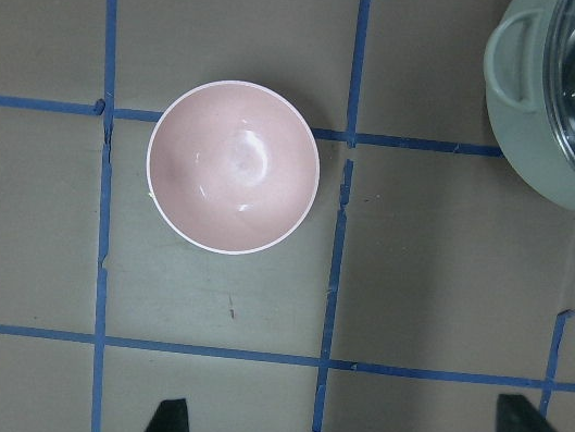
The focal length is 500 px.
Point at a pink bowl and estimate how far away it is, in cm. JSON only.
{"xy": [233, 155], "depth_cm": 49.2}
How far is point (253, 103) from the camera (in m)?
0.454
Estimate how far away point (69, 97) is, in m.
0.492
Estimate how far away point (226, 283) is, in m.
0.522
